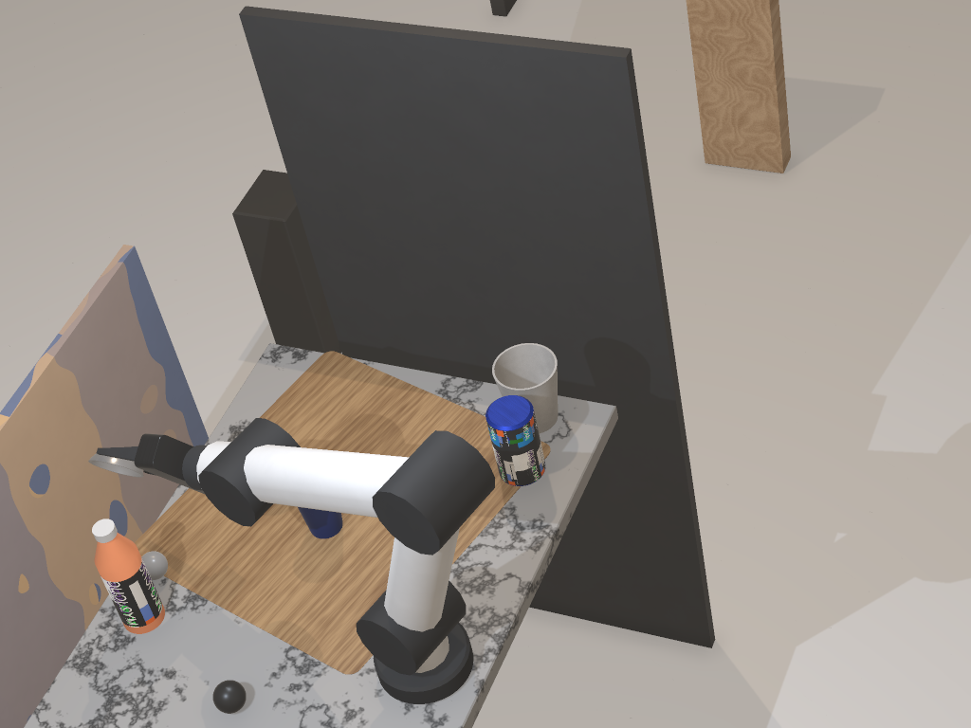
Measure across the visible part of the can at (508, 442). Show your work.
Real size ≈ 6.4 cm
Edges: (492, 446), (538, 435)
Size in pixels = √((538 - 492)² + (446 - 435)²) = 47 px
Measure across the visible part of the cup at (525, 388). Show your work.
Real size ≈ 8.1 cm
Edges: (499, 388), (557, 388)
Size in pixels = 557 - 499 = 58 px
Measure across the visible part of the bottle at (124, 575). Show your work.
Real size ≈ 5.6 cm
Edges: (105, 584), (145, 566)
Size in pixels = √((145 - 105)² + (584 - 566)²) = 44 px
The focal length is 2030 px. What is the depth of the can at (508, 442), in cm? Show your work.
Depth = focal length × real size / size in pixels = 2030 × 6.4 / 47 = 276.4 cm
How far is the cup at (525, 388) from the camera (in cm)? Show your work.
Depth = focal length × real size / size in pixels = 2030 × 8.1 / 58 = 283.5 cm
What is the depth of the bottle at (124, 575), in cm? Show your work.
Depth = focal length × real size / size in pixels = 2030 × 5.6 / 44 = 258.4 cm
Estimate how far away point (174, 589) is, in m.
2.789
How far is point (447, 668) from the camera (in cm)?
257.2
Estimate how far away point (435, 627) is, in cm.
252.0
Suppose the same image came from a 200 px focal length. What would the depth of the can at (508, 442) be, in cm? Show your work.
Depth = focal length × real size / size in pixels = 200 × 6.4 / 47 = 27.2 cm
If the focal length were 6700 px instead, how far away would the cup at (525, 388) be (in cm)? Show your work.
Depth = focal length × real size / size in pixels = 6700 × 8.1 / 58 = 935.7 cm
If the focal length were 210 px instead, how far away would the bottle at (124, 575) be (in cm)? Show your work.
Depth = focal length × real size / size in pixels = 210 × 5.6 / 44 = 26.7 cm
